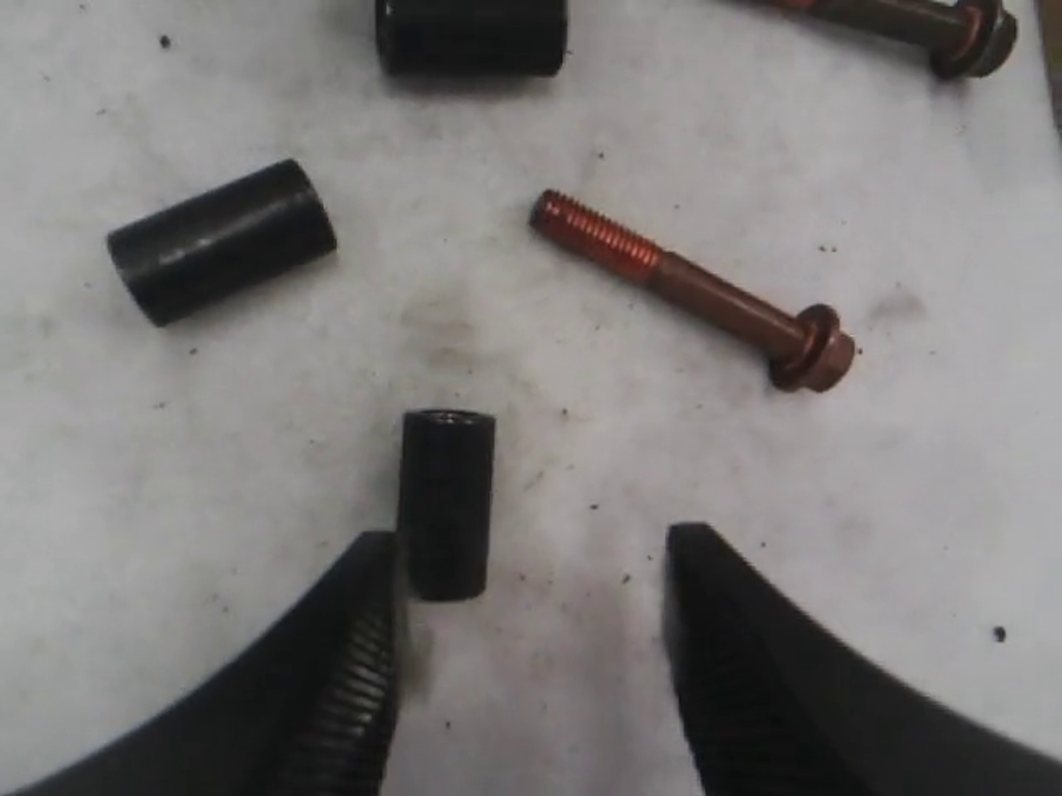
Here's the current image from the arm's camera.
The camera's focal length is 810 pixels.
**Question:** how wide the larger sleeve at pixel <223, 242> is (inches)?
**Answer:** roughly 0.6 inches

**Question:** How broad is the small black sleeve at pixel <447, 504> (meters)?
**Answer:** roughly 0.017 meters

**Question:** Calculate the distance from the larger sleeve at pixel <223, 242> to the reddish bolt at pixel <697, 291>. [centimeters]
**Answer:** roughly 8.9 centimeters

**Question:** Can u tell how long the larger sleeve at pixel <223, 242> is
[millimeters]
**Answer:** roughly 33 millimeters

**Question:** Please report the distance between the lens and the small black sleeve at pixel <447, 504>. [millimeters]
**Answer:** roughly 146 millimeters

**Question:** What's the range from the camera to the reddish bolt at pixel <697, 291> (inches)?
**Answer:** roughly 6.5 inches

